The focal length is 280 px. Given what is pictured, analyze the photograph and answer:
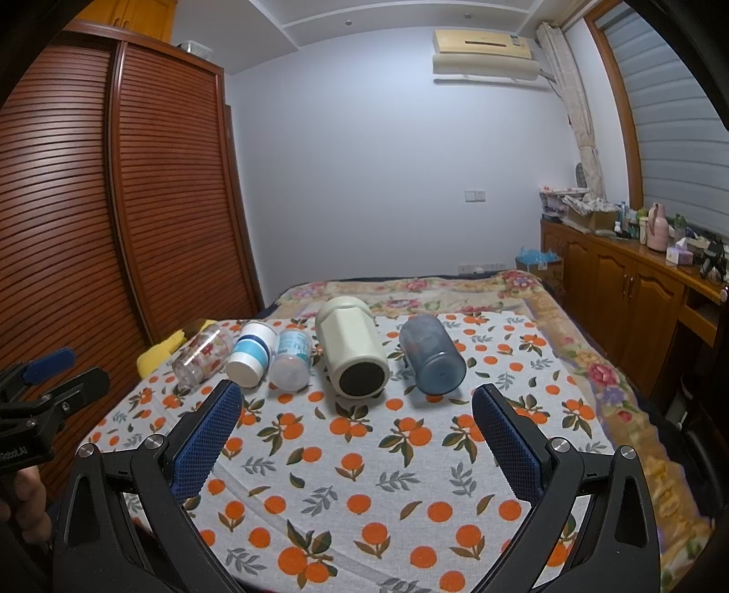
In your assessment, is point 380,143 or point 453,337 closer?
point 453,337

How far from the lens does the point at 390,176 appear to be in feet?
6.715

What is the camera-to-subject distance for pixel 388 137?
1.926 m

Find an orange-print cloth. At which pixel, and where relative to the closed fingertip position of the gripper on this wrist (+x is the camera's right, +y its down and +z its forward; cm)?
(365, 456), offset (0.7, 11.6, 11.9)

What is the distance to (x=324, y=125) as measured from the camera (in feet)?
6.419

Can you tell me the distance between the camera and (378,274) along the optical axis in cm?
237.9

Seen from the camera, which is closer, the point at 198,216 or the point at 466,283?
the point at 198,216

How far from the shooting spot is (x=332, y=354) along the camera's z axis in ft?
1.074

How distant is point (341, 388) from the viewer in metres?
0.316

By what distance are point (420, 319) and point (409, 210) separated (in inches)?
76.35

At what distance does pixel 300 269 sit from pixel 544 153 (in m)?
2.405

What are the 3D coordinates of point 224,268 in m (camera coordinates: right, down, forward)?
(-0.642, -0.163, 1.244)

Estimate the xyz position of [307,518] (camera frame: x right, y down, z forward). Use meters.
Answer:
(-0.042, 0.184, 0.185)

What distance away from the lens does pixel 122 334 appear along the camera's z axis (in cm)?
68.8

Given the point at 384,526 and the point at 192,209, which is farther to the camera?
the point at 192,209

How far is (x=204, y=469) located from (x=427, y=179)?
89.37 inches

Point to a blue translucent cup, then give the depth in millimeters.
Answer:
(431, 354), 307 millimeters

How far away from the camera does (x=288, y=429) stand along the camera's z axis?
29.3cm

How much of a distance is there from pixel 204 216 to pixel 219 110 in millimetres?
625
